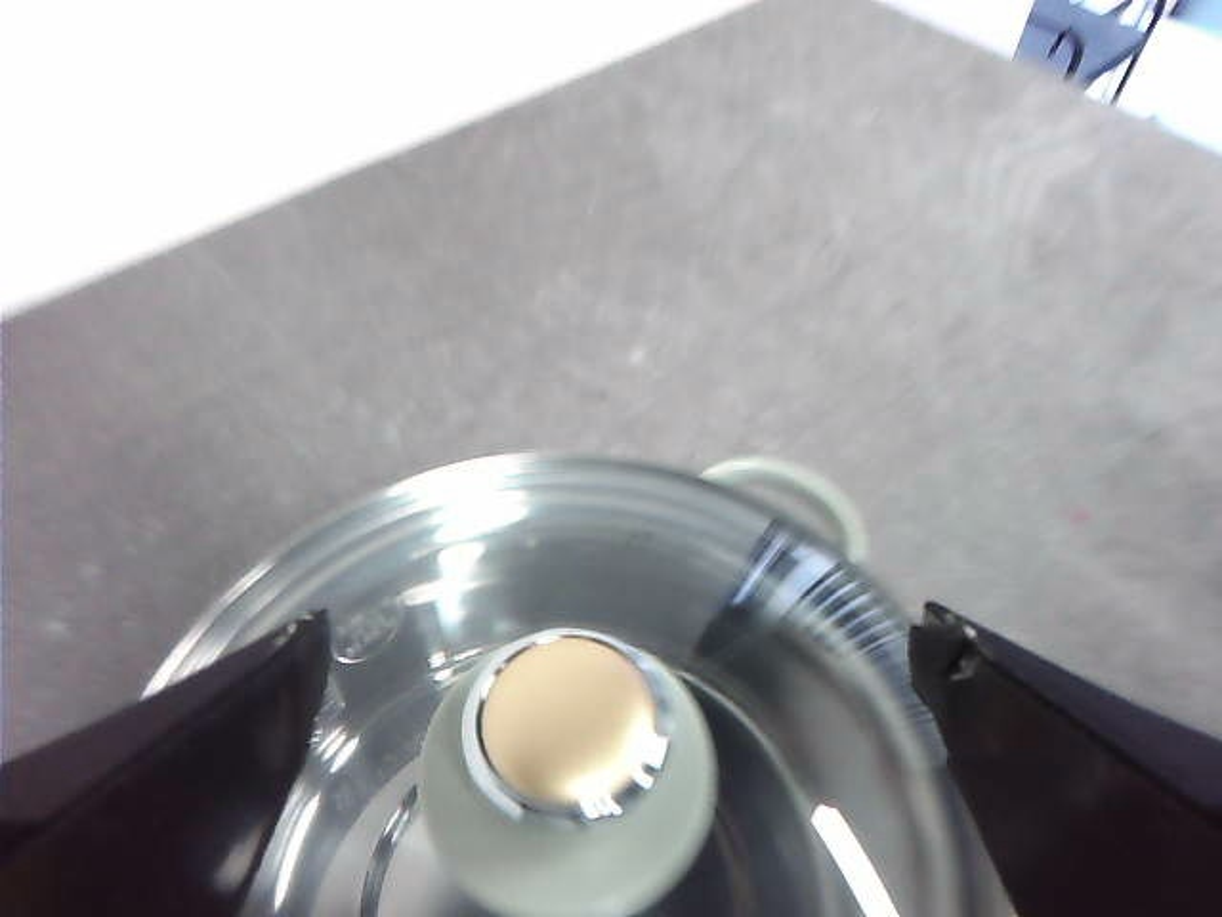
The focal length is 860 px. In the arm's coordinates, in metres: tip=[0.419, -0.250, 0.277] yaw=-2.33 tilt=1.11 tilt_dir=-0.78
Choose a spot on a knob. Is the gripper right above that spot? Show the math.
Knob: at (568, 767)
Spot straight below the gripper: (615, 848)
Offset right in the image ≈ -0.010 m
Offset up in the image ≈ 0.008 m
Image right, in the arm's axes = (cos(yaw), sin(yaw)) = (cos(-2.33), sin(-2.33)) = (-0.688, -0.725)
Image up, in the arm's axes = (-sin(yaw), cos(yaw)) = (0.725, -0.688)
Move = offset right · image right + offset up · image up = -0.010 · (-0.688, -0.725) + 0.008 · (0.725, -0.688) = (0.013, 0.002) m
Goal = tip + move = (0.419, -0.250) + (0.013, 0.002) = (0.432, -0.248) m
Length of the move = √(0.013² + 0.002²) = 0.013 m
Lined up (within 0.02 m)? 0.013 < 0.02, so yes
